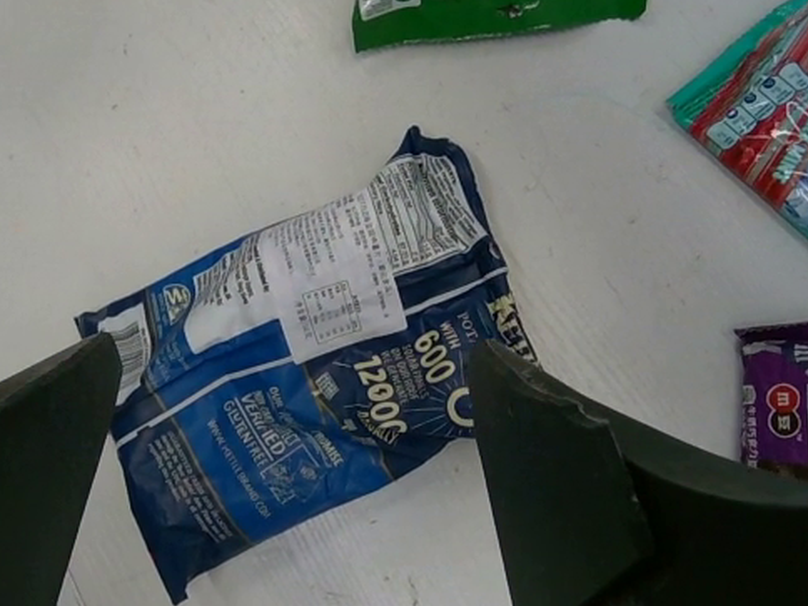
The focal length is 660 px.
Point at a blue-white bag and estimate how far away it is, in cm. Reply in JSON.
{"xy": [294, 379], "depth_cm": 27.0}
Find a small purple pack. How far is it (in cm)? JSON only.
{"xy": [798, 364], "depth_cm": 24.9}
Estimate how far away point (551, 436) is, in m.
0.099
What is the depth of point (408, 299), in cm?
27.2
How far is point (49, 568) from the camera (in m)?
0.113
